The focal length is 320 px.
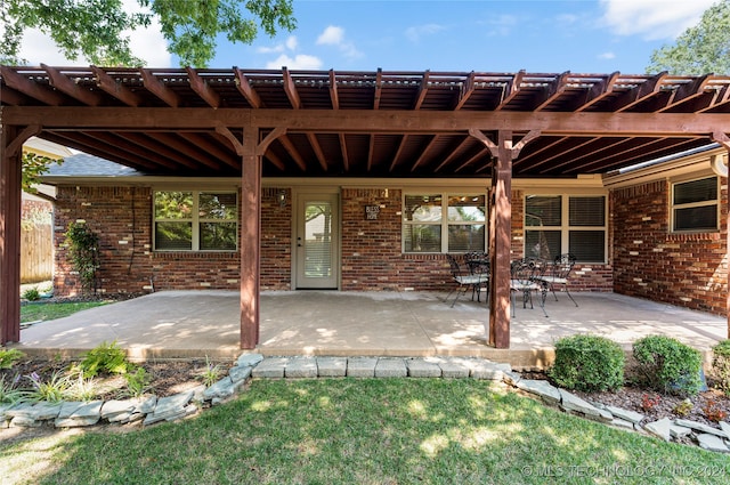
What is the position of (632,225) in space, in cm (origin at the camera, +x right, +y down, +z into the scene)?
(542, -35, 654)

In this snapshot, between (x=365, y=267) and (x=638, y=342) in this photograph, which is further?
(x=365, y=267)

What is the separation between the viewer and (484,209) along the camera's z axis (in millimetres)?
7043

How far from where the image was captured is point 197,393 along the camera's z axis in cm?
262

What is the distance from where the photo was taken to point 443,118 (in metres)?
3.59

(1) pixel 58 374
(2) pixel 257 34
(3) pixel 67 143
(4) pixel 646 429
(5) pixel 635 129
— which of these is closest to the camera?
(4) pixel 646 429

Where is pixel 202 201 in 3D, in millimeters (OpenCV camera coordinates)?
(-3532, -892, 7012)

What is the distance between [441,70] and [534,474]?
324 cm

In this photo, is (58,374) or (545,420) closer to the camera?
(545,420)

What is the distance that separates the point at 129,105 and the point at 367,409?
12.8 feet

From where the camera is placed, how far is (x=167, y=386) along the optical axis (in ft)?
9.16

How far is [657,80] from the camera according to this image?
2988 mm

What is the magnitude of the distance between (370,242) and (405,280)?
1.11m

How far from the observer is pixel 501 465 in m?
1.93

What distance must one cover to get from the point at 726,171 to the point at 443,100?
4.49 m

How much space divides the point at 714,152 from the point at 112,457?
754cm

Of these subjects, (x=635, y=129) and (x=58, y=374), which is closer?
(x=58, y=374)

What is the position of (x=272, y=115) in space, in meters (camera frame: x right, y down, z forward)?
(-1.02, -1.39, 3.55)

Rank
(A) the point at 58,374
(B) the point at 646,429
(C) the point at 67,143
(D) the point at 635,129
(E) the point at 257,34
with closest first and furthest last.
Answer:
(B) the point at 646,429
(A) the point at 58,374
(D) the point at 635,129
(C) the point at 67,143
(E) the point at 257,34

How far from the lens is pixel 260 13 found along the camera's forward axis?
5.69 m

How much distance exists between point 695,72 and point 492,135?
2395 centimetres

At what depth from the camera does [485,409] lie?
8.18 ft

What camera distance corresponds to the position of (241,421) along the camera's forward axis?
2.30m
